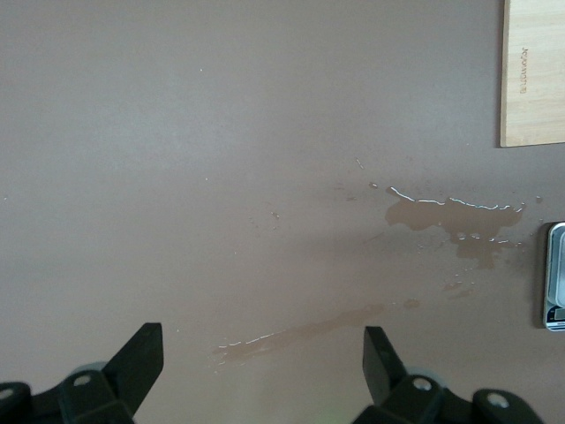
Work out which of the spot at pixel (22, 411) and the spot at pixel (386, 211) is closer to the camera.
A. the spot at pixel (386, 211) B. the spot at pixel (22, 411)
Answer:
B.
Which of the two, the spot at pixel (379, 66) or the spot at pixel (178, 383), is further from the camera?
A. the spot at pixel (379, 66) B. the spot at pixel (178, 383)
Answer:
B.
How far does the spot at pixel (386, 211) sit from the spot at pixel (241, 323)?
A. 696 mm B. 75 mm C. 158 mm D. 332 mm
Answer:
D.
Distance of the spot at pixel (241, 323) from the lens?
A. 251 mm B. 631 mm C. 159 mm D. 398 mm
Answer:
B.
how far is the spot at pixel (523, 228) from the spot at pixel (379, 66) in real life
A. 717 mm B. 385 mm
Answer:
B.
